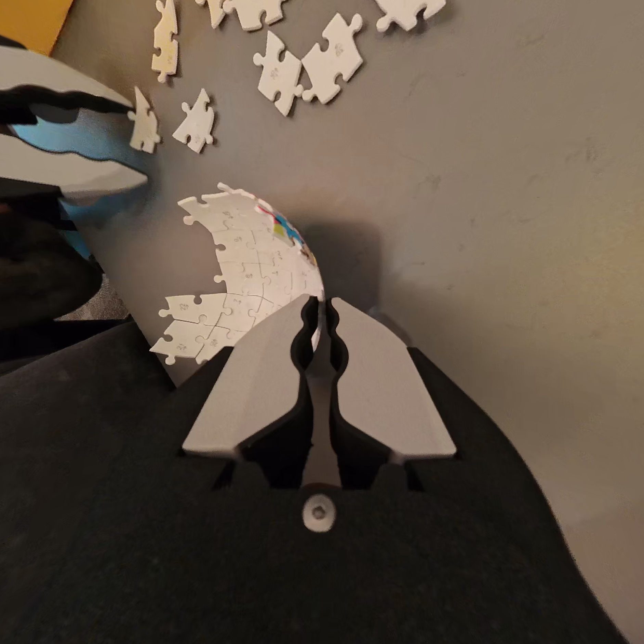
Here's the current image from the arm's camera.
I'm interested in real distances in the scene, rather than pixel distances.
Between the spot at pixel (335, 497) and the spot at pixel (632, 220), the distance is 15.4 cm.
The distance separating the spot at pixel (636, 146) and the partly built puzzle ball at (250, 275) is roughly 19.4 cm.
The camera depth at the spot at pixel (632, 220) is 11.0 cm.
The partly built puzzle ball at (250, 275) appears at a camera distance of 19.1 cm.
